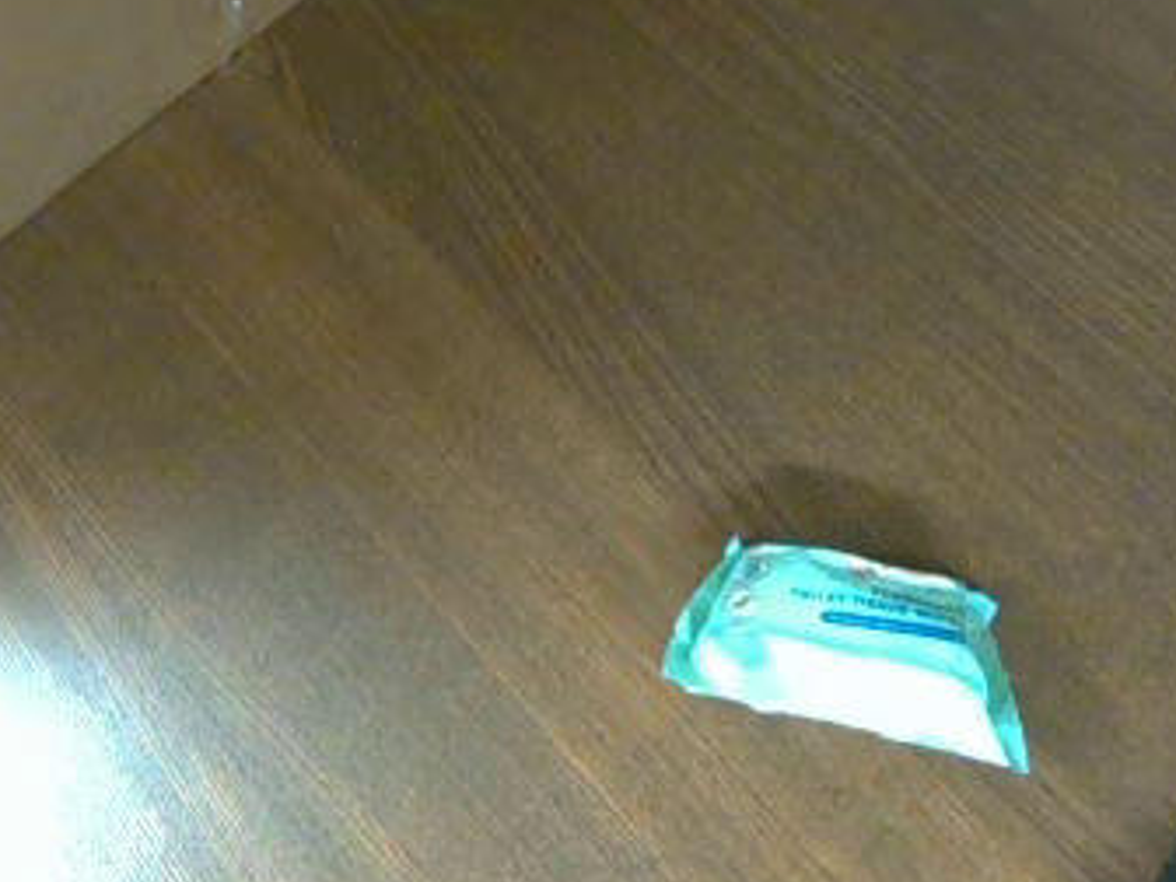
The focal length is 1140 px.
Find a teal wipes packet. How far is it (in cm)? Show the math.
Position in the image: (838, 638)
Edge pixels: (688, 605), (1005, 679)
Apparent span = √((1005 − 688)² + (679 − 605)²) = 326 px
Actual span ≈ 11.2 cm
Distance from the camera = focal length × actual span / apparent span = 1140 × 11.2 / 326 = 39.2 cm
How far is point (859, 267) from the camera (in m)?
0.481
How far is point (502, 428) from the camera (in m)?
0.476
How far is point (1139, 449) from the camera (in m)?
0.447
